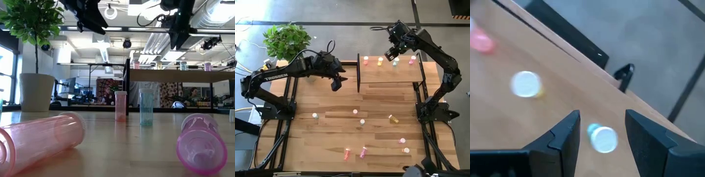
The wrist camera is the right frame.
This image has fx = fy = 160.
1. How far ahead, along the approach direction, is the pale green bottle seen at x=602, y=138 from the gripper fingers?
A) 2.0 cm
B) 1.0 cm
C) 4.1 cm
C
